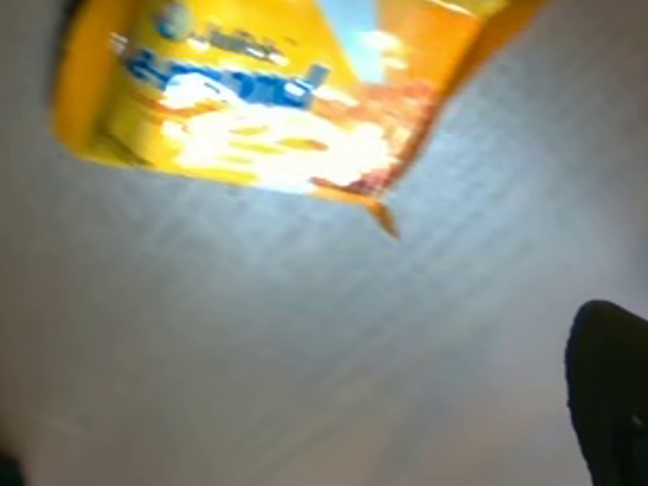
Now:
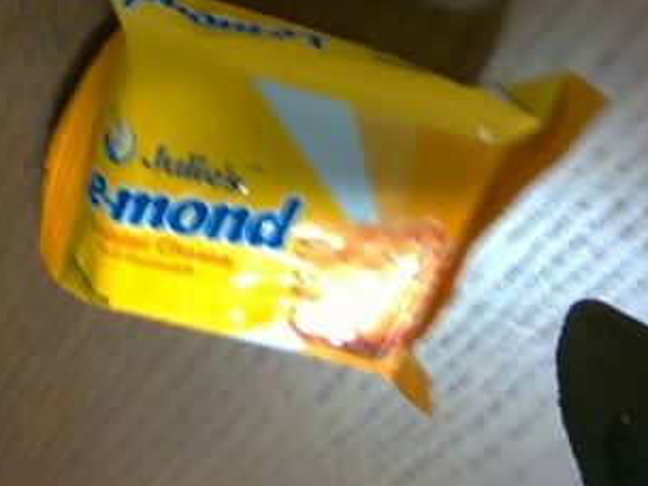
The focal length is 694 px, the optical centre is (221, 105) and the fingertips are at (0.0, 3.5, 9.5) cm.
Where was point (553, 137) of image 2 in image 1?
[514, 13]
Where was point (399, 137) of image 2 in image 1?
[406, 14]
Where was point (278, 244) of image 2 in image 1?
[303, 105]
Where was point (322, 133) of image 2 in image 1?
[348, 11]
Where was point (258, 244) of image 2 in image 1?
[287, 105]
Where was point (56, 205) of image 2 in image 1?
[80, 82]
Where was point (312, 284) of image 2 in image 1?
[324, 137]
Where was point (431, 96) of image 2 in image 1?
out of view
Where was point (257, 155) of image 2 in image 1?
[293, 31]
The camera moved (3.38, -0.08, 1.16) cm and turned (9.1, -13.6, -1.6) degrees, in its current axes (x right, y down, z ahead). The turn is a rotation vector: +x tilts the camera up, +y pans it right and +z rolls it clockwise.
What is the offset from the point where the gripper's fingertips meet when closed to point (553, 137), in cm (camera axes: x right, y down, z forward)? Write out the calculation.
Same point in image 1: (514, 13)
Lens distortion: small
Without the rotation = (514, 13) rotated by (-9.1, 13.6, 1.6) degrees = (732, 131)
Disparity in x = 732 - 553 = 179 px
Pixels from centre = 732 - 221 = 511 px
Depth = (focal length · move right - pixels from centre · move ahead) / disparity = (694 · 3.38 - 511 · 1.16) / 179 = (2345.72 - 592.76) / 179 = 1752.96 / 179 = 9.8 cm
Right of the camera = (x - centre x) · depth / focal length = (553 - 221) · 9.8 / 694 = 4.7 cm
Down from the camera = (y - centre y) · depth / focal length = (137 - 105) · 9.8 / 694 = 0.5 cm
Offset = (right, down, depth) - fingertips = (4.7, 0.5, 9.8) - (0.0, 3.5, 9.5) = (4.7, -3.0, 0.3) cm
Between the fingers? no
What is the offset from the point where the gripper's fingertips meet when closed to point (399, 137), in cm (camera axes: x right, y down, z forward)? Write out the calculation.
Same point in image 1: (406, 14)
Lens distortion: small
Without the rotation = (406, 14) rotated by (-9.1, 13.6, 1.6) degrees = (597, 130)
Disparity in x = 597 - 399 = 198 px
Pixels from centre = 597 - 221 = 376 px
Depth = (focal length · move right - pixels from centre · move ahead) / disparity = (694 · 3.38 - 376 · 1.16) / 198 = (2345.72 - 436.16) / 198 = 1909.56 / 198 = 9.6 cm
Right of the camera = (x - centre x) · depth / focal length = (399 - 221) · 9.6 / 694 = 2.5 cm
Down from the camera = (y - centre y) · depth / focal length = (137 - 105) · 9.6 / 694 = 0.4 cm
Offset = (right, down, depth) - fingertips = (2.5, 0.4, 9.6) - (0.0, 3.5, 9.5) = (2.5, -3.1, 0.1) cm
Between the fingers? no
